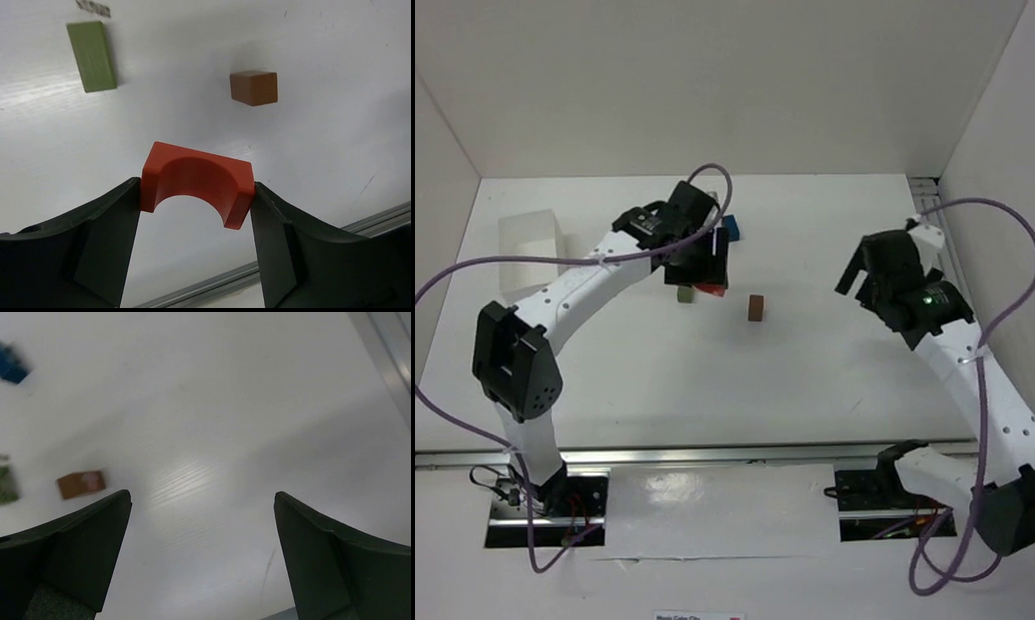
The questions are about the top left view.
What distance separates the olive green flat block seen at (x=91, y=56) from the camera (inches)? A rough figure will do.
9 inches
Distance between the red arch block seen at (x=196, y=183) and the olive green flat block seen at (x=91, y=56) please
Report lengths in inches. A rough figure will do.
6 inches
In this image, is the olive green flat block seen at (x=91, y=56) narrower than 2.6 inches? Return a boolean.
True
